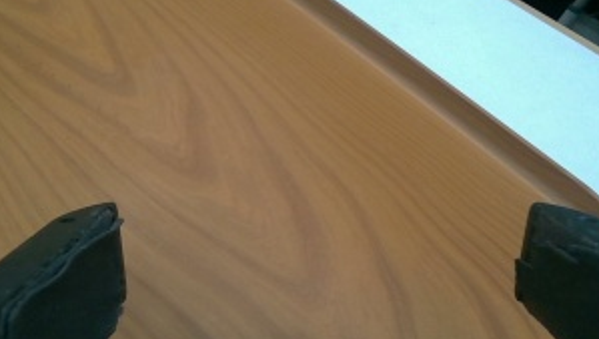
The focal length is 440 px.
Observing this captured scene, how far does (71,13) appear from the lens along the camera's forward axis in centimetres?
19.2

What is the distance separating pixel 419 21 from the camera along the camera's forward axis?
1.024 ft

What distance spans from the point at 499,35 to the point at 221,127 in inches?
10.35

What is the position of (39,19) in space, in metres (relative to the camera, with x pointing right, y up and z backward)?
(-0.110, 0.064, -0.182)

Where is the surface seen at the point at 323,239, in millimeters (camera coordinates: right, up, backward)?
(8, -24, -147)

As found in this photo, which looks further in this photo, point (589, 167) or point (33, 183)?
point (589, 167)

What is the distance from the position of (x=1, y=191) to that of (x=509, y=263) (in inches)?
6.90

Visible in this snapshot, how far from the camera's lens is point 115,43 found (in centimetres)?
18.7

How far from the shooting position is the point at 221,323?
4.57 inches

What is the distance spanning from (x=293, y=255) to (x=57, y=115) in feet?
0.313

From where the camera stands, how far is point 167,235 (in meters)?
0.130

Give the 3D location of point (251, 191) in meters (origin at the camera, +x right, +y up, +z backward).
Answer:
(-0.017, -0.008, -0.152)

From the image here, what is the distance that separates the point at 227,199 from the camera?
146mm

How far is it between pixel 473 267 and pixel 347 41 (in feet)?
0.473

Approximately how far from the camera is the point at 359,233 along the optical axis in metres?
0.154

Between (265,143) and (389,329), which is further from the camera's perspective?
(265,143)

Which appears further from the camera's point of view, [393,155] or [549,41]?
[549,41]

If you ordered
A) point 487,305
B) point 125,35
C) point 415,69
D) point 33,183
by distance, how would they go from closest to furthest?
point 33,183
point 487,305
point 125,35
point 415,69

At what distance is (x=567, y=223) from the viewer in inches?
3.15

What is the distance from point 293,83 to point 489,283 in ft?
0.388

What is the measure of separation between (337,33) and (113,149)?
0.499 ft

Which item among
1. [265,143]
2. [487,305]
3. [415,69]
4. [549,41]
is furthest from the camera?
[549,41]

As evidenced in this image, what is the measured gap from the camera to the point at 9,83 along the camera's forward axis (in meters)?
0.153
